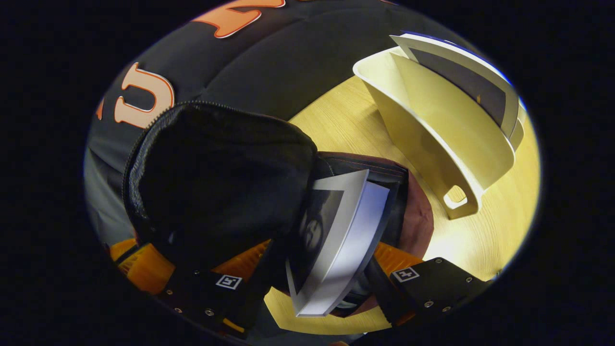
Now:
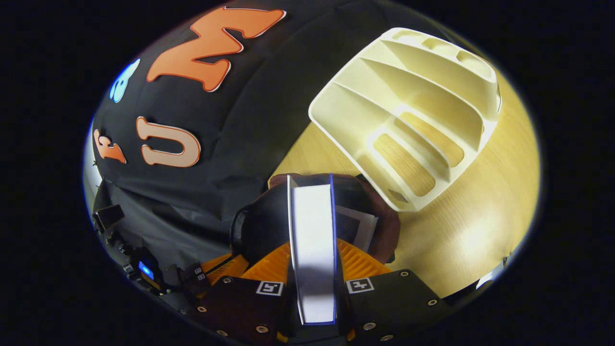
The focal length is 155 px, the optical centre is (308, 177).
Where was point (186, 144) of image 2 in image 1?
[159, 99]
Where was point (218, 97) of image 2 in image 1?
[224, 45]
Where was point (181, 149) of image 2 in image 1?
[153, 104]
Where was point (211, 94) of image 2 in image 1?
[218, 41]
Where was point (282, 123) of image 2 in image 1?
[280, 94]
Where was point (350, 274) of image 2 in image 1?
on the gripper
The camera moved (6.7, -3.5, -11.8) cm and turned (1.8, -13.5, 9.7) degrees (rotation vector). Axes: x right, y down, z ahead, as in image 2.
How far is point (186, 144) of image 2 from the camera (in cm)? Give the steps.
In image 1: (159, 99)
Lens distortion: too large to triangulate
Depth ≈ 42.8 cm
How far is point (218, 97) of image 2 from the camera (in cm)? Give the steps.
In image 1: (224, 45)
Lens distortion: too large to triangulate
Depth ≈ 35.1 cm
